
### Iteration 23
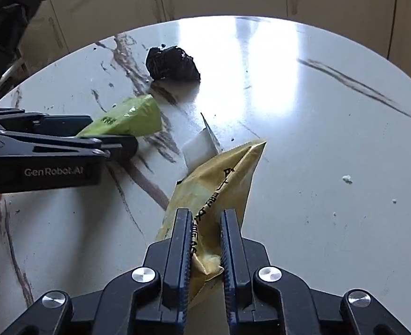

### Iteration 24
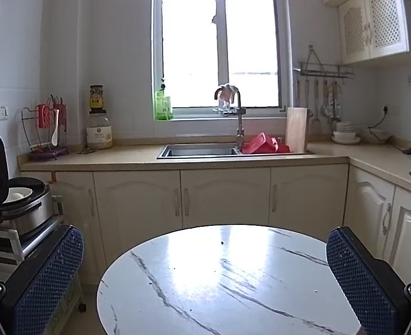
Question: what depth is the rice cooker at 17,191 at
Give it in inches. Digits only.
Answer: 41.7

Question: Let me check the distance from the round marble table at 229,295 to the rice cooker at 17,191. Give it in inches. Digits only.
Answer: 39.3

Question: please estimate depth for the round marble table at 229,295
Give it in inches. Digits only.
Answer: 22.1

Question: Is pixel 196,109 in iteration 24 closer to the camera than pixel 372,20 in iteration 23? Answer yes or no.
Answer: No

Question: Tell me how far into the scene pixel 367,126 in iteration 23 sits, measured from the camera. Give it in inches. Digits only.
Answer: 8.7

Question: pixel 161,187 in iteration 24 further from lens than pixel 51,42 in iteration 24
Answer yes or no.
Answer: No

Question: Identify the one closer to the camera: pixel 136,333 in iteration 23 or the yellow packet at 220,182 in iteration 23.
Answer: pixel 136,333 in iteration 23

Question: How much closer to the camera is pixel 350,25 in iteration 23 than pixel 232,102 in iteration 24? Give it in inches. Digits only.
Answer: 32.7

